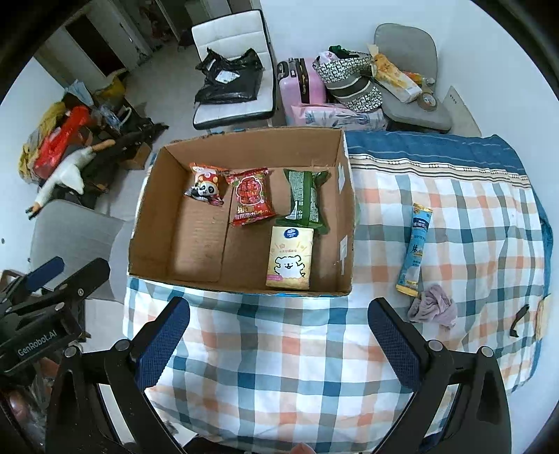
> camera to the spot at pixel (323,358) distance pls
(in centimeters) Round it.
around 30 centimeters
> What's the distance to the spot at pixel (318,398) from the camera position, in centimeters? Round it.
around 28 centimeters
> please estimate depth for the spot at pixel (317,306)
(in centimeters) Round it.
around 32 centimeters
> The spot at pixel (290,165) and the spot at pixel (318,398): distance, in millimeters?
around 433 millimeters
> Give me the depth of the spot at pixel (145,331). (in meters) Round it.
around 0.07 meters
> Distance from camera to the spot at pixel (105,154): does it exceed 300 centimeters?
no
